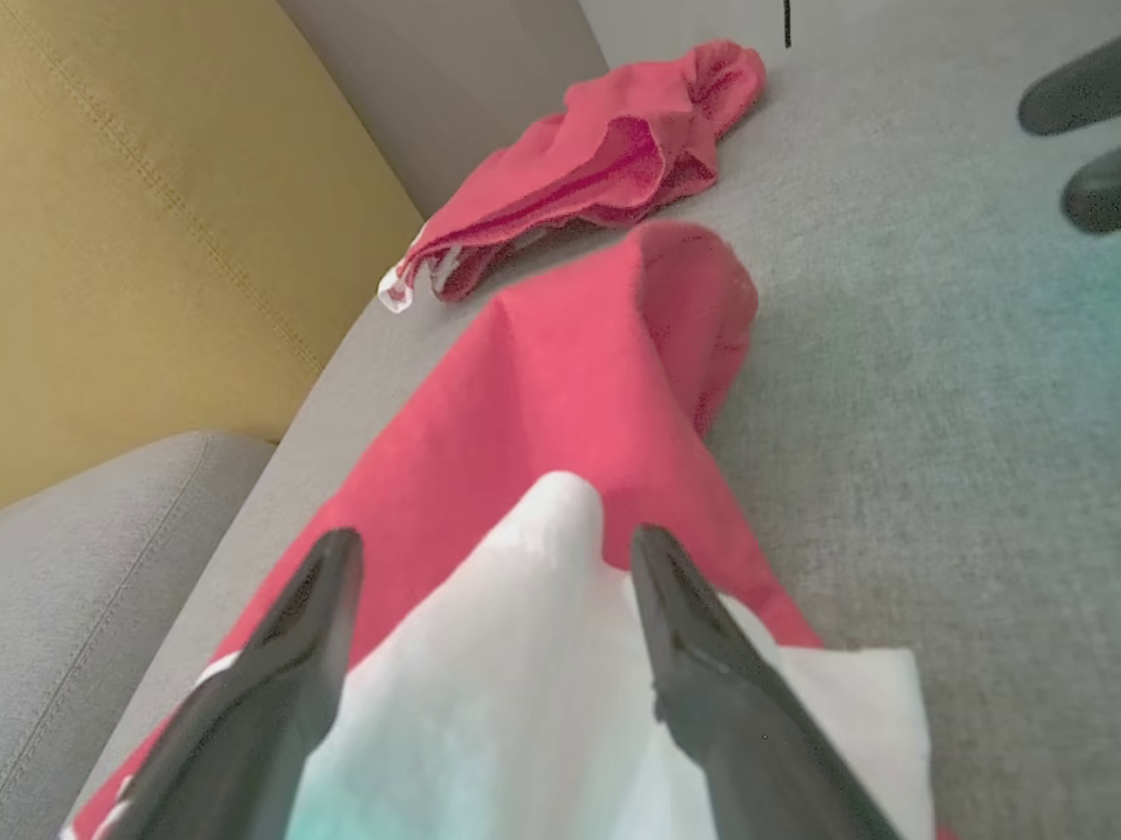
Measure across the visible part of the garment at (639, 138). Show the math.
Actual span ≈ 17.0 cm
Endpoints: (419, 235), (763, 85)
Span in the image = √((763 − 419)² + (235 − 85)²) = 375 px
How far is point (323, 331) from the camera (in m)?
0.582
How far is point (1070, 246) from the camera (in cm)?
16.0
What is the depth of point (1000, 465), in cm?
13.0
